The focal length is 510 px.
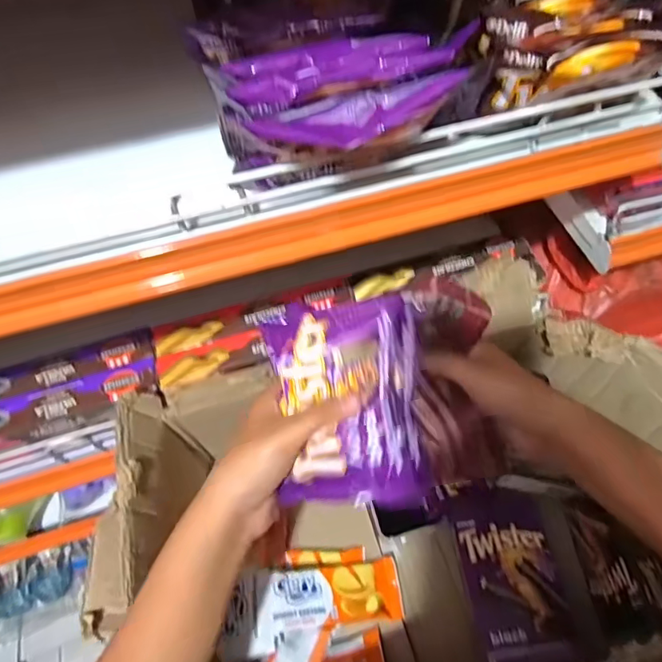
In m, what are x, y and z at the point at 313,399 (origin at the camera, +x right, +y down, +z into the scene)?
(-0.011, 0.045, 0.353)

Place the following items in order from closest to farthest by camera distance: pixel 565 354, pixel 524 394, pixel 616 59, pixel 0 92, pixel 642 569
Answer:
pixel 616 59 < pixel 524 394 < pixel 642 569 < pixel 565 354 < pixel 0 92

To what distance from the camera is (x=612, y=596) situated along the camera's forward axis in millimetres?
472

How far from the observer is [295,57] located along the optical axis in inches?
11.53

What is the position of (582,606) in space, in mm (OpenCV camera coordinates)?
(249, 269, 514)

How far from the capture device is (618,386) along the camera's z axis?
0.499m

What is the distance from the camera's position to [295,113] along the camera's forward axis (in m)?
0.282

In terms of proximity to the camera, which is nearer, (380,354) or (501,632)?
(380,354)

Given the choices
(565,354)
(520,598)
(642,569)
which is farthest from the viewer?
(565,354)

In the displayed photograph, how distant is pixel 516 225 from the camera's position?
2.191 feet

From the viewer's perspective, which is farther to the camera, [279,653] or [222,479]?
[279,653]

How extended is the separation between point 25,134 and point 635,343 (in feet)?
2.475

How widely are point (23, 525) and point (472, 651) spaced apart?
0.567 meters

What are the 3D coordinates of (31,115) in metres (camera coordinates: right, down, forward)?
(-0.385, -0.280, 0.656)

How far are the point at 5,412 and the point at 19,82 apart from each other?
0.420 metres

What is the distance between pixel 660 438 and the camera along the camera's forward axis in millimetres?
470

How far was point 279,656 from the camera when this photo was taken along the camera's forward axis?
1.609 ft

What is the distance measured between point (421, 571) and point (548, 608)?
12.4 cm

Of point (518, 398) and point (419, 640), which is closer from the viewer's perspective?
point (518, 398)

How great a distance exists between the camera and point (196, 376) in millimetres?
518

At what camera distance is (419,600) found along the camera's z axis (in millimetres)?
532

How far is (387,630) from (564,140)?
45.8cm

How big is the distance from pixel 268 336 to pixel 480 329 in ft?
0.506
